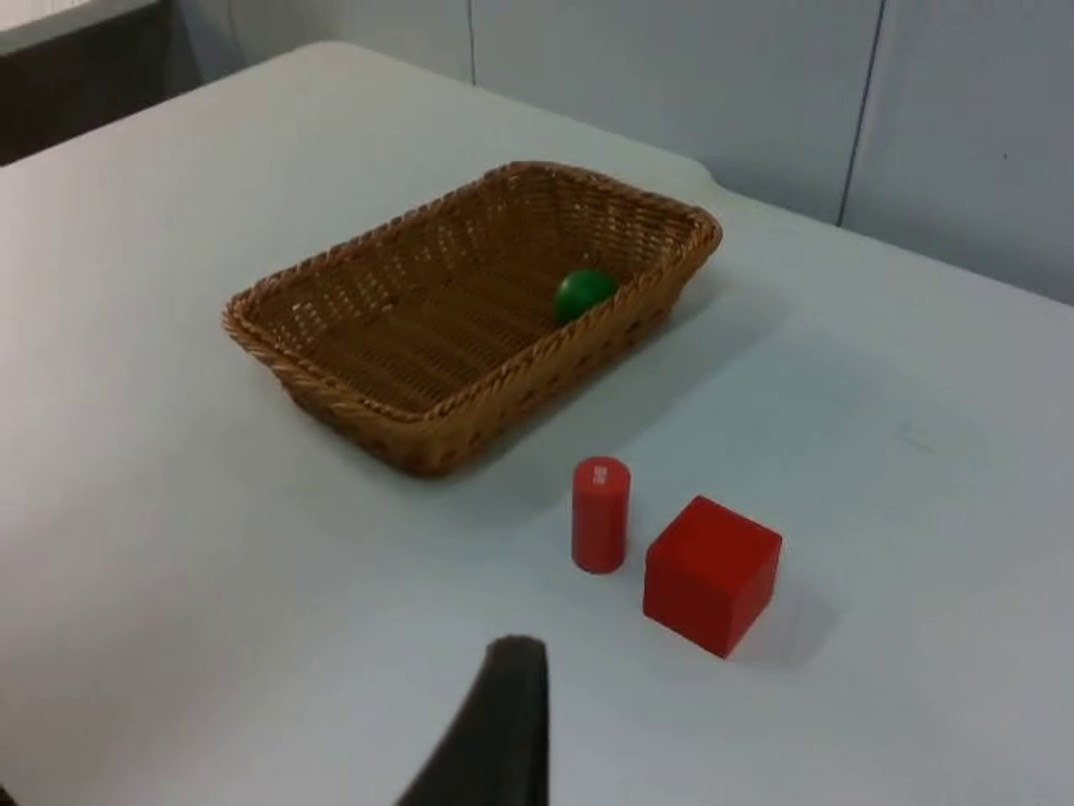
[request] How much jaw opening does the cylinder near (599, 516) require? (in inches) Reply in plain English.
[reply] The physical width of the cylinder near (599, 516) comes out to 1.1 inches.
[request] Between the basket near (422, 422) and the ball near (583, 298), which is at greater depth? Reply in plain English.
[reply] Of the two, the basket near (422, 422) and the ball near (583, 298), the farther is the ball.
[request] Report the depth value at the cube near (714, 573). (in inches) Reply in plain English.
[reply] The cube near (714, 573) lies at roughly 18.7 inches from the camera.
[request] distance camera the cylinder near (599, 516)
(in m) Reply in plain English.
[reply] From the lens, the cylinder near (599, 516) is about 0.510 metres away.
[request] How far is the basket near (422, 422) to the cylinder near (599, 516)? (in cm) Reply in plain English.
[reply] The direct distance between the basket near (422, 422) and the cylinder near (599, 516) works out to 10.6 centimetres.
